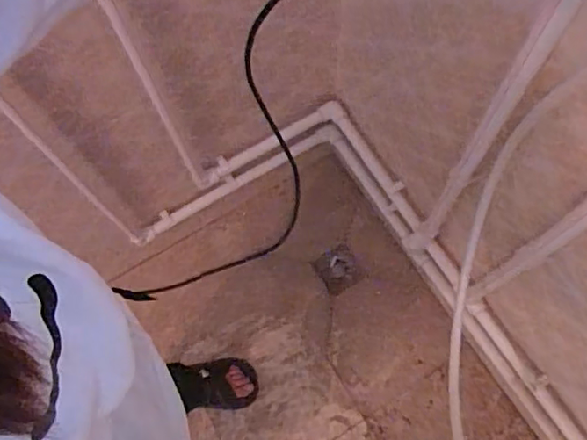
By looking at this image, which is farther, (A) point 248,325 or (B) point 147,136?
(A) point 248,325

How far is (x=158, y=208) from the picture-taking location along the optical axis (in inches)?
48.76

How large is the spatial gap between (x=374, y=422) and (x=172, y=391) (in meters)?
0.873

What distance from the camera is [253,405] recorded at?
1378mm

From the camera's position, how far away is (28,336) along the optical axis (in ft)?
0.805

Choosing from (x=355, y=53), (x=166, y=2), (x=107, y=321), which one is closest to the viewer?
(x=107, y=321)

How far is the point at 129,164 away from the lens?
1.054 m

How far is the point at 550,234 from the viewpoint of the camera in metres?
0.706

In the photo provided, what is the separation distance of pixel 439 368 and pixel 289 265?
44.4 centimetres

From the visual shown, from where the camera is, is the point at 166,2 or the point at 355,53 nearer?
the point at 166,2

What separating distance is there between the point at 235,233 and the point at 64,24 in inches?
33.61

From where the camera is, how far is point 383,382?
136.6 cm

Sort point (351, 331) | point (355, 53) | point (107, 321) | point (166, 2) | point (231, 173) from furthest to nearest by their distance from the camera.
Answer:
point (351, 331) → point (231, 173) → point (355, 53) → point (166, 2) → point (107, 321)

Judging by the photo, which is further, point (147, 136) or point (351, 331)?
point (351, 331)

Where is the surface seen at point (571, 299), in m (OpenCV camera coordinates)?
(0.395, 0.112, 0.806)

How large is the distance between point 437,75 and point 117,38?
0.447 meters

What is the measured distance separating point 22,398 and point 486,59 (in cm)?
62.0

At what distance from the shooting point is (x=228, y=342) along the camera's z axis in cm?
141.8

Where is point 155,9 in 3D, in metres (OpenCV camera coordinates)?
(-0.186, -0.284, 0.767)

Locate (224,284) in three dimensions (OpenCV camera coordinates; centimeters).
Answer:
(-17.5, 16.5, 144.9)

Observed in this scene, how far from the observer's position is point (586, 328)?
818 millimetres

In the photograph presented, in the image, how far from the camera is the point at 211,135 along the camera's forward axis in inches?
44.26

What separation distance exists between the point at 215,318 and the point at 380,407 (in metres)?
0.454
